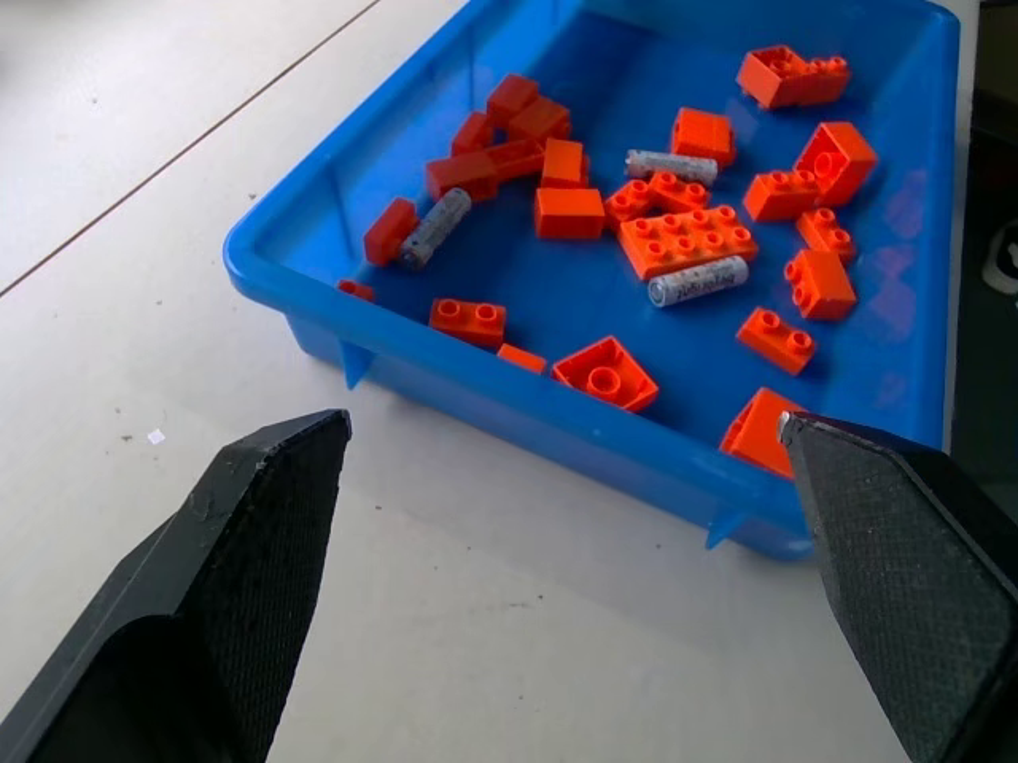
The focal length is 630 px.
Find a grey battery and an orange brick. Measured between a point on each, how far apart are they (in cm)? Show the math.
Grey battery: at (705, 278), depth: about 26.7 cm
Orange brick: at (789, 348), depth: about 25.5 cm
Offset in the image plane: about 4.4 cm
Depth offset = 26.7 - 25.5 = 1.2 cm
Straight-line distance = sqrt(offset in the image plane^2 + depth offset^2) = sqrt(4.4^2 + 1.2^2) = 4.6 cm
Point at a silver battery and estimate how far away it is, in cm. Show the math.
Pixel: (641, 162)
Edges: (625, 162), (717, 173)
Apparent size = sqrt((717 - 625)^2 + (173 - 162)^2) = 93 px
Real size: about 4.6 cm
Distance from the camera = focal length * real size / apparent size = 630 * 4.6 / 93 = 31.2 cm
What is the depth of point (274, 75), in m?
0.334
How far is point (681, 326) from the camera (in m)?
0.267
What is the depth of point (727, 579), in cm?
21.4
